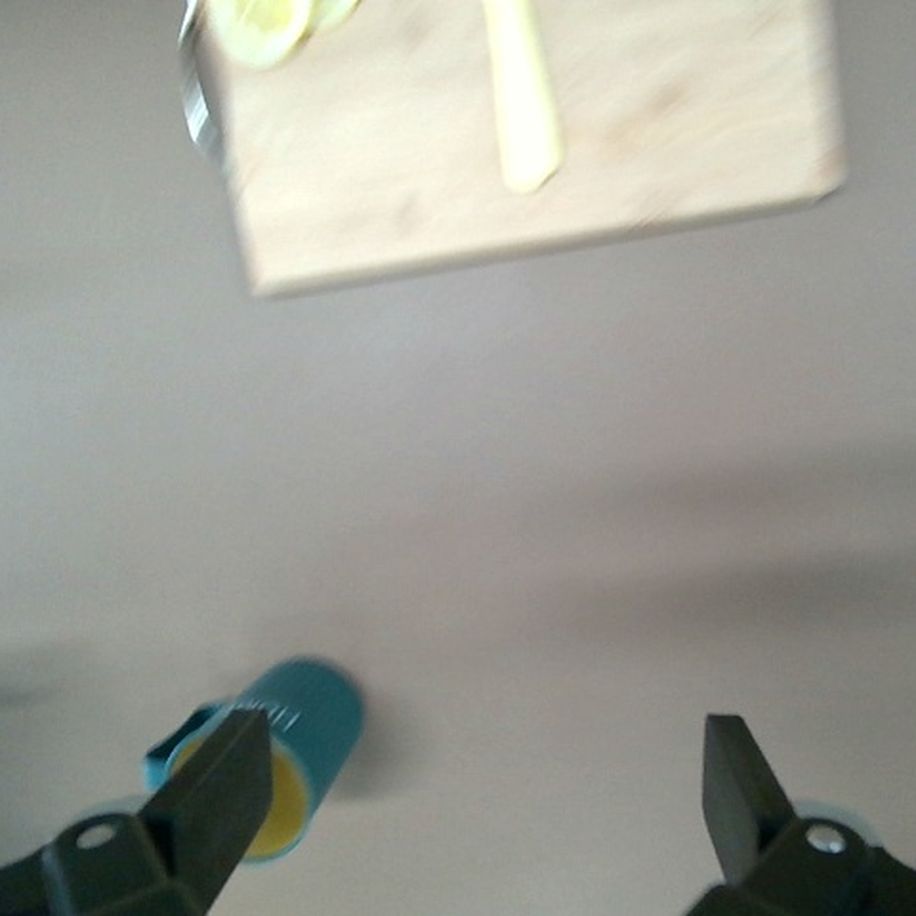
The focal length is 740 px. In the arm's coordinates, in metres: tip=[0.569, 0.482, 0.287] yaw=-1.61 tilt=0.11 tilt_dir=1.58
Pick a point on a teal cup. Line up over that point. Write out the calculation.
Teal cup: at (308, 701)
Spot straight below the gripper: (575, 502)
Gap right in the picture ≈ -0.160 m
Gap up in the picture ≈ -0.116 m
Picture right, in the arm's axes = (cos(yaw), sin(yaw)) = (cos(-1.61), sin(-1.61)) = (-0.039, -0.999)
Picture up, in the arm's axes = (-sin(yaw), cos(yaw)) = (0.999, -0.039)
Move = gap right · picture right + gap up · picture up = -0.160 · (-0.039, -0.999) + (-0.116) · (0.999, -0.039) = (-0.110, 0.164) m
Target = tip + move = (0.569, 0.482) + (-0.110, 0.164) = (0.459, 0.646) m
Length of the move = √((-0.110)² + 0.164²) = 0.197 m
Lined up to begin with (within 0.02 m)? 0.197 ≥ 0.02, so no
